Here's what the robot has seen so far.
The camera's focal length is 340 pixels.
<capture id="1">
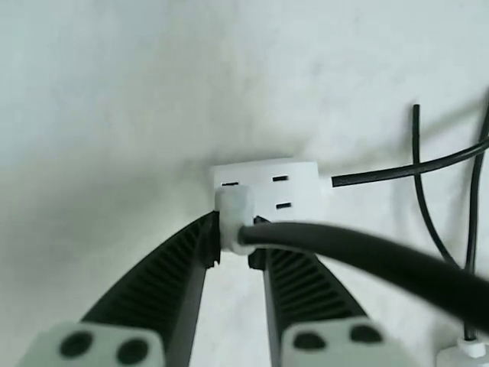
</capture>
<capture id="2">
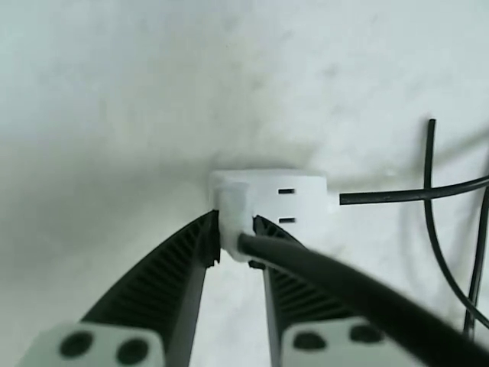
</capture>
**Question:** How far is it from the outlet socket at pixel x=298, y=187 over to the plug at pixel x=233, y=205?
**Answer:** 35 millimeters.

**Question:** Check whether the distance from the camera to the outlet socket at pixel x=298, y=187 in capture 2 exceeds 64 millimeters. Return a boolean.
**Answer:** True

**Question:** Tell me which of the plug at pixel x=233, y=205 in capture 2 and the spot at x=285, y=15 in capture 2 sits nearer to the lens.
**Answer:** The plug at pixel x=233, y=205 in capture 2.

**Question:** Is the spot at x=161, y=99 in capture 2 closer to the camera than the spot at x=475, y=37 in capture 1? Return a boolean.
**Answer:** True

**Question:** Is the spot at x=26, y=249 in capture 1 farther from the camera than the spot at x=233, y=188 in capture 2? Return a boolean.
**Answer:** True

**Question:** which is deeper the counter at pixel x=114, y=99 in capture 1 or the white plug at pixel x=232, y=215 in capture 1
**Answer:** The counter.

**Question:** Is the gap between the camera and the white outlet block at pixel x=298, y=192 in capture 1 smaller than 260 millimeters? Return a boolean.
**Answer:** True

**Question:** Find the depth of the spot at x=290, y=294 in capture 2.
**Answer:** 91 millimeters.

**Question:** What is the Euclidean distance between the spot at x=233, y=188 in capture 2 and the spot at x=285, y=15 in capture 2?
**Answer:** 84 millimeters.

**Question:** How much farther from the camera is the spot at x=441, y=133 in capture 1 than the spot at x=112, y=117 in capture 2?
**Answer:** 36 millimeters.

